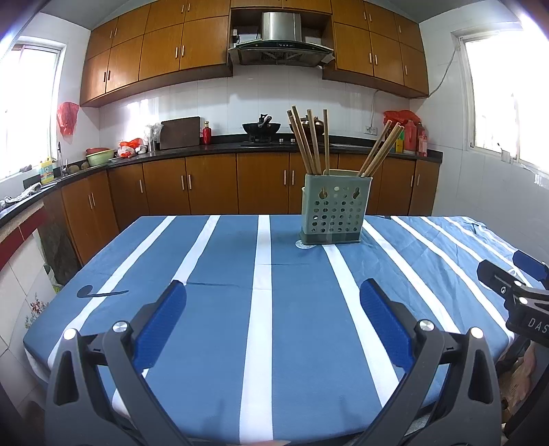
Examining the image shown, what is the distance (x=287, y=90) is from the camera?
1777mm

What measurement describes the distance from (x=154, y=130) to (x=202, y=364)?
2166mm

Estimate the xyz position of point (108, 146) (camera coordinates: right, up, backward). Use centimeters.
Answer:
(-191.0, 89.9, -175.1)

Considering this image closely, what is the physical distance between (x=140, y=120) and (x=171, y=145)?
539 mm

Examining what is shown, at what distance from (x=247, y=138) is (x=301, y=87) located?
767mm

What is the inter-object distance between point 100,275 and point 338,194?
19.15 inches

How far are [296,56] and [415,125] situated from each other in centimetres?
136.0

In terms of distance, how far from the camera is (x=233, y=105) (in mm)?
1790

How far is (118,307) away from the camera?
23.1cm

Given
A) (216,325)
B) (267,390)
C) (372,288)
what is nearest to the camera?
(372,288)

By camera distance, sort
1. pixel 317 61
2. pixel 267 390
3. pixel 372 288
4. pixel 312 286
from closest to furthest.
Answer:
1. pixel 372 288
2. pixel 267 390
3. pixel 312 286
4. pixel 317 61

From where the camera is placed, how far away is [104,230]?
52.79 inches

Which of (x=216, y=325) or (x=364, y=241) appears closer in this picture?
(x=216, y=325)

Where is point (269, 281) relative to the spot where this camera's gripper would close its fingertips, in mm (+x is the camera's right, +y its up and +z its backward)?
(-6, -54, -191)

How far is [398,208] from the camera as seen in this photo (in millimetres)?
1732

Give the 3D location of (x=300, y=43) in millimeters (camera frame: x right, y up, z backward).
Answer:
(211, 1448, -1220)

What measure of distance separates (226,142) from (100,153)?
1.343 meters

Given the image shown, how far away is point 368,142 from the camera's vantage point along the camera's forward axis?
6.635 ft

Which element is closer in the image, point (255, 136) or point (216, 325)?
point (216, 325)

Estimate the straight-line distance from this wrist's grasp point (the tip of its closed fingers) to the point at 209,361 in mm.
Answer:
143

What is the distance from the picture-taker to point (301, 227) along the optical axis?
460 mm

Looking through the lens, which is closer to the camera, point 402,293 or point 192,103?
point 402,293

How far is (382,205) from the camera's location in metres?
1.705

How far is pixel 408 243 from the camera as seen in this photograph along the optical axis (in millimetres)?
425

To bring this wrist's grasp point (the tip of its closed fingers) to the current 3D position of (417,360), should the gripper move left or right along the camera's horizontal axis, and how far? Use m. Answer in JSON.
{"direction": "right", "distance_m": 0.049}

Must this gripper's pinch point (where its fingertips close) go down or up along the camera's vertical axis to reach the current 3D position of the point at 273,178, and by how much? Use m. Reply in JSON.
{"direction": "up", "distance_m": 0.371}

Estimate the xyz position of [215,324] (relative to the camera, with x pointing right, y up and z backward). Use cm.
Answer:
(-7.3, -12.5, -23.5)
